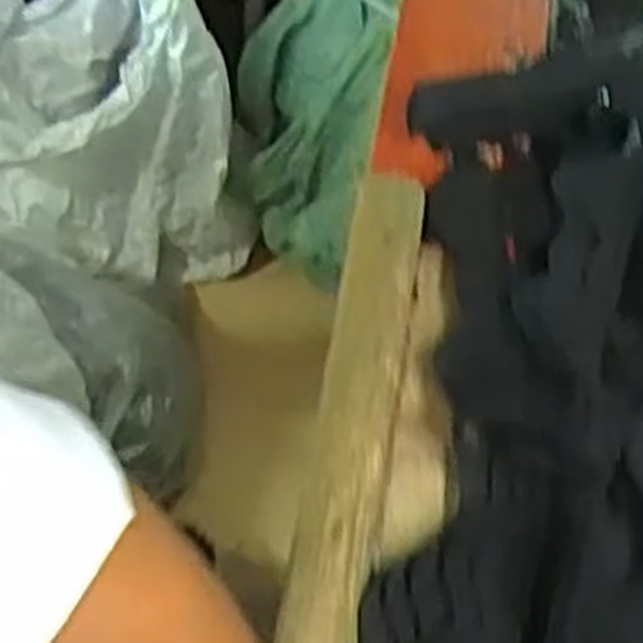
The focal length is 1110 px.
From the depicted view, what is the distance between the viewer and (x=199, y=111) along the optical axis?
1.555 meters

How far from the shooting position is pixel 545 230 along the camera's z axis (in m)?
0.710

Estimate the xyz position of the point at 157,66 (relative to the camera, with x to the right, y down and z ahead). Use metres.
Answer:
(-0.212, -0.329, 1.471)

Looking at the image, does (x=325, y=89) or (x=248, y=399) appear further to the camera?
(x=248, y=399)

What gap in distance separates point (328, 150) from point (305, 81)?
106 mm

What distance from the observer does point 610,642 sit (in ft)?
1.832

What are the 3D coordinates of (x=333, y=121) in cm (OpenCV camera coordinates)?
(1.7, -28.7, 162.8)

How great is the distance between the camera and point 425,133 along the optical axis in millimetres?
751

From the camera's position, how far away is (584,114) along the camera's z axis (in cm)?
75.2

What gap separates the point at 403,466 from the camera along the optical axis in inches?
23.82

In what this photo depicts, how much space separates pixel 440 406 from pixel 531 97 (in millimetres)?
240

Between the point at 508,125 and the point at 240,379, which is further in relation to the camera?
the point at 240,379

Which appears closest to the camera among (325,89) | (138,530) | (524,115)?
(138,530)

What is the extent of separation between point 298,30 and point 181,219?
35.5cm

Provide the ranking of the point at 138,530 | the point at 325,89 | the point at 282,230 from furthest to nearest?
1. the point at 282,230
2. the point at 325,89
3. the point at 138,530

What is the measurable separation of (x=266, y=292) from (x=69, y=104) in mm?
421

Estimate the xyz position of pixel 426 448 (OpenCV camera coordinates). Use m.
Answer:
(0.058, 0.069, 0.608)

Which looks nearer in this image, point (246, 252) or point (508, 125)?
point (508, 125)

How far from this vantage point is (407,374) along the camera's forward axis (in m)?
0.649

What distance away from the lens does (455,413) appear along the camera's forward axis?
0.611 metres

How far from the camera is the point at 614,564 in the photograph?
0.577 m

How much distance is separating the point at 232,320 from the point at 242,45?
0.446 m

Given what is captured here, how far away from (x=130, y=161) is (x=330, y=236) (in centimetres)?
31.5
